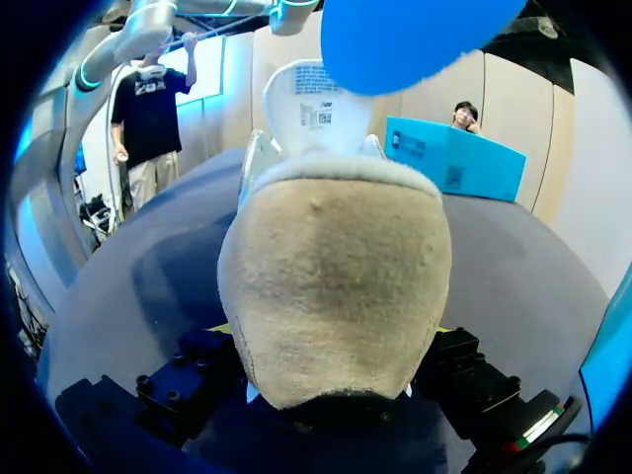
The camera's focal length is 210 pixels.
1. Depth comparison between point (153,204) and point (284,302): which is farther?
Point (153,204).
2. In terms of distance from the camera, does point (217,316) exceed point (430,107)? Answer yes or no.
No.
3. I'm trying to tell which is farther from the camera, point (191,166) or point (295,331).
Point (191,166).
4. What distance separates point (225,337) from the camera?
~7.1cm.
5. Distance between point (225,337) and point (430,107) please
~206.9cm.
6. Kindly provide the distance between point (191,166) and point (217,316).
~231.2cm.
